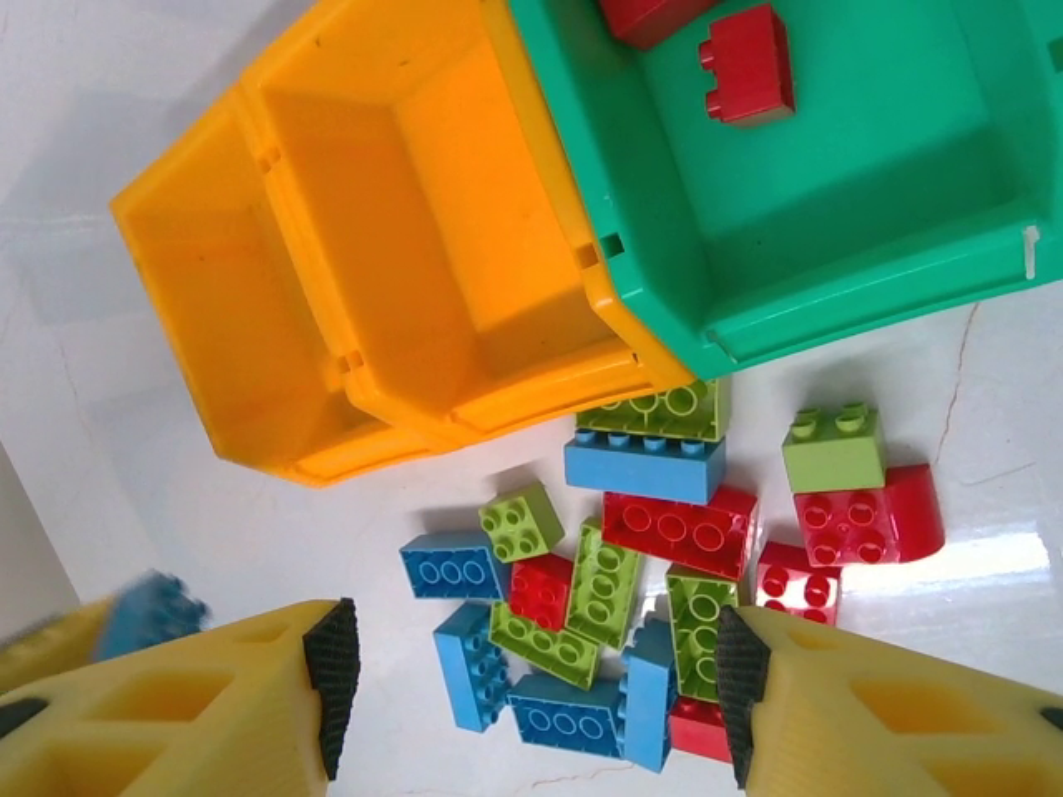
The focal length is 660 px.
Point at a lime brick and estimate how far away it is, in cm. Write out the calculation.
Position in the image: (832, 452)
Endpoints: (831, 413), (836, 490)
Size in the image = sqrt((836 - 831)**2 + (490 - 413)**2) = 77 px
True size ~ 3.0 cm
Distance from the camera = focal length * true size / size in the image = 660 * 3.0 / 77 = 25.7 cm
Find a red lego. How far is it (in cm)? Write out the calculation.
Position in the image: (748, 48)
Endpoints: (710, 71), (789, 60)
Size in the image = sqrt((789 - 710)**2 + (71 - 60)**2) = 80 px
True size ~ 2.7 cm
Distance from the camera = focal length * true size / size in the image = 660 * 2.7 / 80 = 22.3 cm
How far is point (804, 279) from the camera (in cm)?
21.9
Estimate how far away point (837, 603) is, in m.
0.27
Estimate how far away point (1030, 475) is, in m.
0.23
